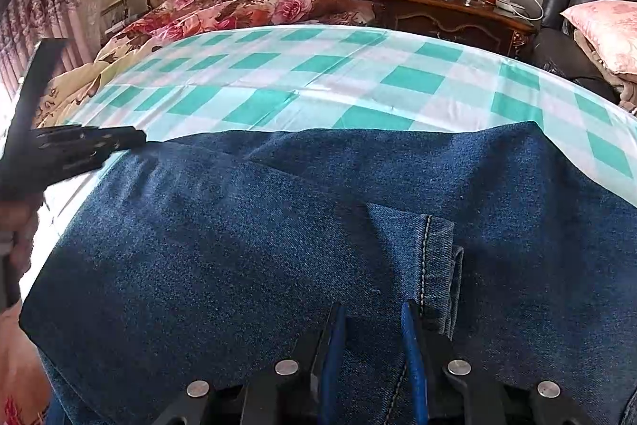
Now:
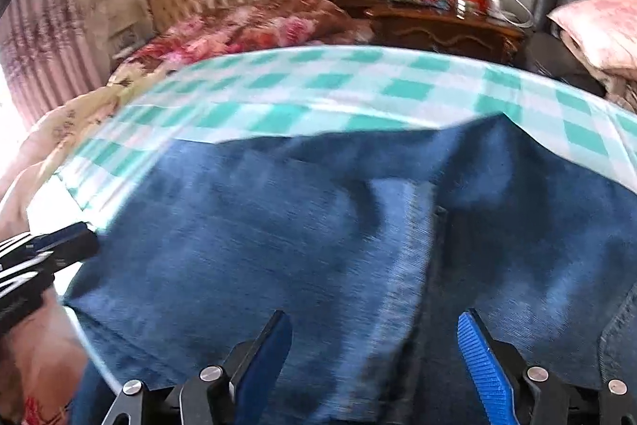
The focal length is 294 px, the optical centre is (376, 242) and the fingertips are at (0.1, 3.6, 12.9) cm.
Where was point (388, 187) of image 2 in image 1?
[393, 222]
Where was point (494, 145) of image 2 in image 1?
[524, 165]
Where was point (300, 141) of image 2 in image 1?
[284, 140]
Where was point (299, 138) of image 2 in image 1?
[283, 135]
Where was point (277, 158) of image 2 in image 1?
[253, 166]
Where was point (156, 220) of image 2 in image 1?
[110, 234]
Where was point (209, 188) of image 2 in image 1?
[170, 199]
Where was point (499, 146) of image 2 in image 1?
[530, 166]
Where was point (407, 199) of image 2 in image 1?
[417, 239]
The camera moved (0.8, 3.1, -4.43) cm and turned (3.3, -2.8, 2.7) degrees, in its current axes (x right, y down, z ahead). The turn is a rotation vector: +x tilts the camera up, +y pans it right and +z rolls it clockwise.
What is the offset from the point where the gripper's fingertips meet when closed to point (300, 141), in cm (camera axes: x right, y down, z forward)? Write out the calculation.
In image 1: (284, 140)
Lens distortion: small
With the camera's turn undone = (284, 140) rotated by (-3.3, 2.8, -2.7) degrees = (297, 164)
Parallax in y = 164 − 141 = 23 px
Pixels from centre = 164 − 242 = -78 px
Depth = (focal length × move down − pixels from centre × move ahead) / parallax = (294 × 3.1 − (-78) × (-4.43)) / 23 = (911.4 − 345.54) / 23 = 565.86 / 23 = 24.6 cm
Right of the camera ≈ -6.7 cm
Down from the camera ≈ -9.0 cm
Offset = (right, down, depth) − fingertips = (-6.7, -9.0, 24.6) − (0.1, 3.6, 12.9) = (-6.8, -12.6, 11.7) cm
If I closed now, would that point be between the fingertips? no
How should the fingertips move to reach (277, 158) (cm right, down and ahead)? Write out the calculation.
In image 1: (253, 166)
Lens distortion: large, but it mostly cancels out here
With the camera's turn undone = (253, 166) rotated by (-3.3, 2.8, -2.7) degrees = (268, 190)
Parallax in y = 190 − 158 = 32 px
Pixels from centre = 190 − 242 = -52 px
Depth = (focal length × move down − pixels from centre × move ahead) / parallax = (294 × 3.1 − (-52) × (-4.43)) / 32 = (911.4 − 230.36) / 32 = 681.04 / 32 = 21.3 cm
Right of the camera ≈ -7.7 cm
Down from the camera ≈ -6.6 cm
Offset = (right, down, depth) − fingertips = (-7.7, -6.6, 21.3) − (0.1, 3.6, 12.9) = (-7.8, -10.2, 8.4) cm
If I closed now, would that point be between the fingertips? no
